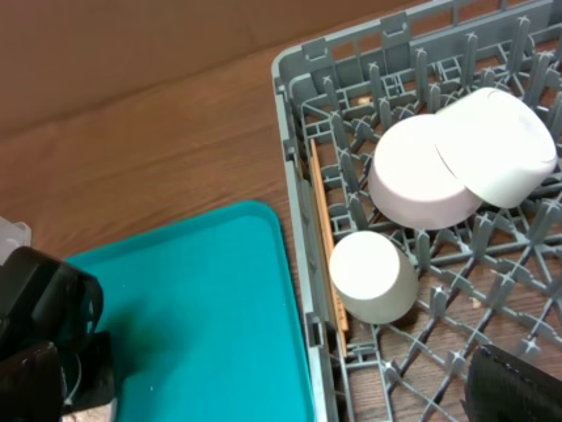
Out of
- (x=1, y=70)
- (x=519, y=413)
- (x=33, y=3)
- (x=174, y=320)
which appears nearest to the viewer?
(x=519, y=413)

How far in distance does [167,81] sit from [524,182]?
57.4cm

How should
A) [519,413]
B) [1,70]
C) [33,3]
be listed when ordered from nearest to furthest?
[519,413]
[33,3]
[1,70]

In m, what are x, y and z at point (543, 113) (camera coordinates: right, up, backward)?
(0.285, 0.106, -0.472)

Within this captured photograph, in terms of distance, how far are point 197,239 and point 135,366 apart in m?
0.172

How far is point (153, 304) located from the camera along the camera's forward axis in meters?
0.533

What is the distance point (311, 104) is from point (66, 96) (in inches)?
17.80

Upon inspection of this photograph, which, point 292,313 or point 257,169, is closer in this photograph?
point 292,313

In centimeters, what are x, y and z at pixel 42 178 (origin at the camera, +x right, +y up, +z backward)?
(-41.3, 5.5, -71.6)

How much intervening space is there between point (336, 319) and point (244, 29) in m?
0.461

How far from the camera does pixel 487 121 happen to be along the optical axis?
375 mm

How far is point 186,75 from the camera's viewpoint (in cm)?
71.9

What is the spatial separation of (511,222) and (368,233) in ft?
0.586

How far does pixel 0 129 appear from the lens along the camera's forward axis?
0.792 metres

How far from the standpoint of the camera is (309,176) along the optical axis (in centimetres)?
52.0

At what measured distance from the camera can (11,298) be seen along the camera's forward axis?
1.002ft

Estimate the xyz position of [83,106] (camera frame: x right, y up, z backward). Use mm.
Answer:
(-361, 190, -758)

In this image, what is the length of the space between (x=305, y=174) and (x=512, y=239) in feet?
0.736

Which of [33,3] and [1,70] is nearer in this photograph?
[33,3]

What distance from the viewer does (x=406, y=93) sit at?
21.14 inches

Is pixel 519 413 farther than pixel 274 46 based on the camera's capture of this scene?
No

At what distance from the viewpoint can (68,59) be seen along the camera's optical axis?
0.669 meters

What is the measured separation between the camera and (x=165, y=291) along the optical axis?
21.13 inches
